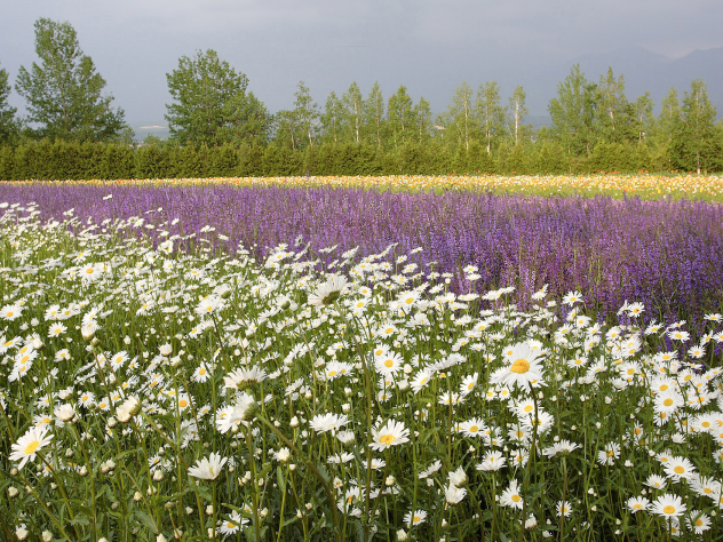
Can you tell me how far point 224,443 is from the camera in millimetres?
1936

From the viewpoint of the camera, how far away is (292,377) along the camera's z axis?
7.29 feet

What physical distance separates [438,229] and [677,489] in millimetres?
4341

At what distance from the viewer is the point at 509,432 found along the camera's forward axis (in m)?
1.73

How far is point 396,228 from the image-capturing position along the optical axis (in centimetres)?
634

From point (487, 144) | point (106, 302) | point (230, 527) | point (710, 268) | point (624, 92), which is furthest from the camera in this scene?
point (487, 144)

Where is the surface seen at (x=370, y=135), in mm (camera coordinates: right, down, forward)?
(923, -14833, 52441)

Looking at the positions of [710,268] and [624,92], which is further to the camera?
[624,92]

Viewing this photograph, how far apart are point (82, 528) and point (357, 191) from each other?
30.5 feet

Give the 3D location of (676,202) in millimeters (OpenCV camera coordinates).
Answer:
(4780, -1045, 7430)

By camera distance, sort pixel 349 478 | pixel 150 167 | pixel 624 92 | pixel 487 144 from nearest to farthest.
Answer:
1. pixel 349 478
2. pixel 150 167
3. pixel 624 92
4. pixel 487 144

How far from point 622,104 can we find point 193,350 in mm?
51496

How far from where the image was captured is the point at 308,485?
151 cm

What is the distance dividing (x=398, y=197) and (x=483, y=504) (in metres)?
7.26

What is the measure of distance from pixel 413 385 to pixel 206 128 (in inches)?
2092

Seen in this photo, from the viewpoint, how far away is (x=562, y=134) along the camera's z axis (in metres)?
47.5

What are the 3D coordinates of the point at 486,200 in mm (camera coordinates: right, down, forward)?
(1887, -1071, 7340)

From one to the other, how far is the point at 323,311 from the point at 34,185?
67.5 ft

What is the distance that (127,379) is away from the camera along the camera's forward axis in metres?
2.45

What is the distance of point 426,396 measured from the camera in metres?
1.93

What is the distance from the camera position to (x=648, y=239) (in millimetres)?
5055

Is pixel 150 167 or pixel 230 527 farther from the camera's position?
pixel 150 167

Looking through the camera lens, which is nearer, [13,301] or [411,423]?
[411,423]
